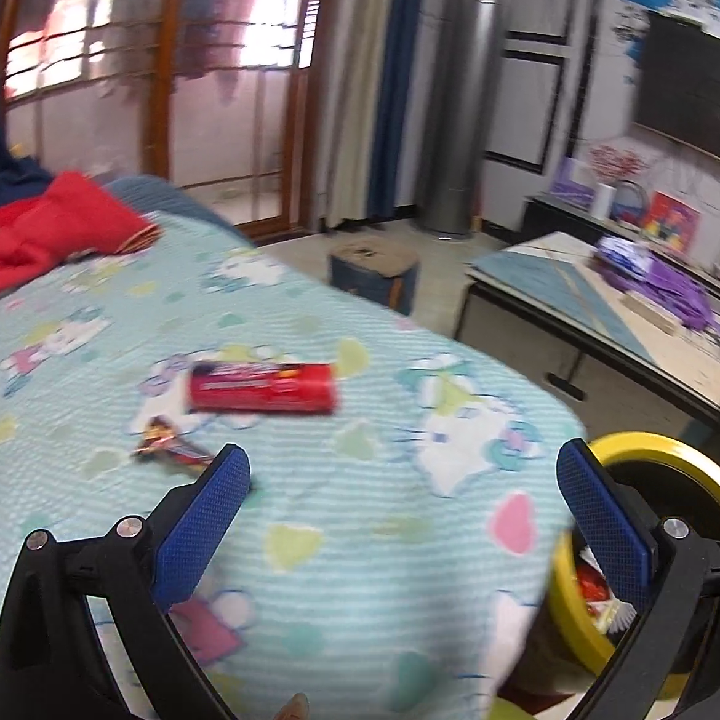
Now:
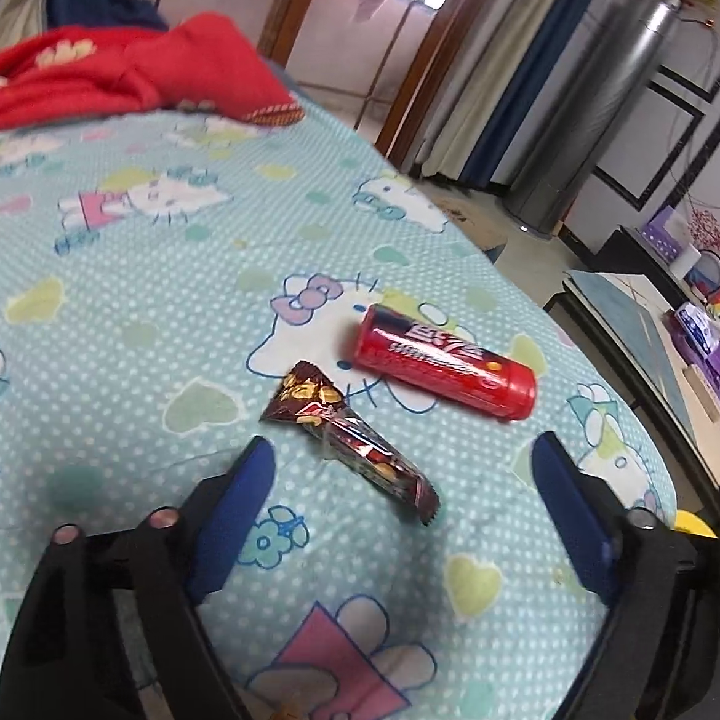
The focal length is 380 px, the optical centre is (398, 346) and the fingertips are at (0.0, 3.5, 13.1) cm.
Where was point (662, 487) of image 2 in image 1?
[544, 420]
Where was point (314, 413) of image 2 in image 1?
[157, 445]
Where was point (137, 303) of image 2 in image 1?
[59, 414]
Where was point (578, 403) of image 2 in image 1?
[412, 376]
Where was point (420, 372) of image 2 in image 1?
[235, 398]
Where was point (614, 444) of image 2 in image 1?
[459, 399]
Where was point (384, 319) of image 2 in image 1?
[200, 369]
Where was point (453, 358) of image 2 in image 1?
[255, 379]
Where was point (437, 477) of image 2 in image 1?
[258, 470]
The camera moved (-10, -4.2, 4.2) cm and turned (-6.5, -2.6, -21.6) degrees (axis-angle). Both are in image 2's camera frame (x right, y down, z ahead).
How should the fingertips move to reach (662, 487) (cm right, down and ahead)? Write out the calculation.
In image 1: (544, 420)
Lens distortion: too large to triangulate
Depth by eye: about 21.6 cm
Right of the camera: about 19.4 cm
Down from the camera: about 10.4 cm
Offset = (right, down, depth) - fingertips = (19.4, 10.4, 21.6) - (0.0, 3.5, 13.1) = (19.4, 6.9, 8.5) cm
Would the fingertips close on that exact spot? no
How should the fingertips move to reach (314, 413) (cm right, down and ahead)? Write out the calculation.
In image 1: (157, 445)
Lens distortion: too large to triangulate
Depth by eye: about 14.1 cm
Right of the camera = (x - centre x) * depth / focal length = (314 - 398) * 14.1 / 380 = -3.1 cm
Down from the camera = (y - centre y) * depth / focal length = (413 - 346) * 14.1 / 380 = 2.5 cm
Offset = (right, down, depth) - fingertips = (-3.1, 2.5, 14.1) - (0.0, 3.5, 13.1) = (-3.1, -1.0, 1.0) cm
Would the fingertips close on that exact spot? maybe
